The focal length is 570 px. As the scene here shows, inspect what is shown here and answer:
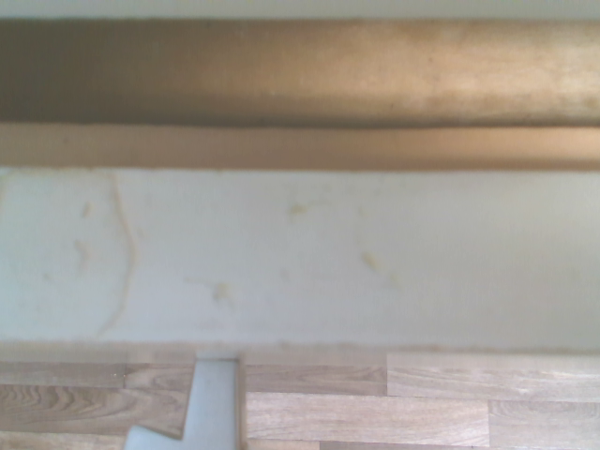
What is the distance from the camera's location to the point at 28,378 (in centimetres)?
87.1

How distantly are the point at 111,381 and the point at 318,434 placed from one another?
12.67 inches

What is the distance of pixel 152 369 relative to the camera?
2.852 feet

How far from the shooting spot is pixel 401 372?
0.861m

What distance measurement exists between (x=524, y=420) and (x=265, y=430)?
1.247 feet

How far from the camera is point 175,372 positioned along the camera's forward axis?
34.16 inches

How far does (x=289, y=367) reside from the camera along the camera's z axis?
34.11 inches

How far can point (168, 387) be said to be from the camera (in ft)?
2.832

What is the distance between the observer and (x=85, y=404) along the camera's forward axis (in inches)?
33.88

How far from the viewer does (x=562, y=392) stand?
0.849 metres

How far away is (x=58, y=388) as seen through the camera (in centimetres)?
86.7

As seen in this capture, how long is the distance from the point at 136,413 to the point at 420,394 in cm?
42.5

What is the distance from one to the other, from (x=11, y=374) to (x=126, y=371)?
0.572ft

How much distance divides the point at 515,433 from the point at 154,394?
1.758ft

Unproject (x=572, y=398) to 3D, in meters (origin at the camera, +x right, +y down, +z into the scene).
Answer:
(0.400, 0.264, 0.847)

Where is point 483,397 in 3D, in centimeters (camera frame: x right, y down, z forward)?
(27.0, 26.4, 85.0)

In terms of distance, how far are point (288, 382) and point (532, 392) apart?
1.187ft

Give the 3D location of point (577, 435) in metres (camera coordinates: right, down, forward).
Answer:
(0.403, 0.314, 0.834)
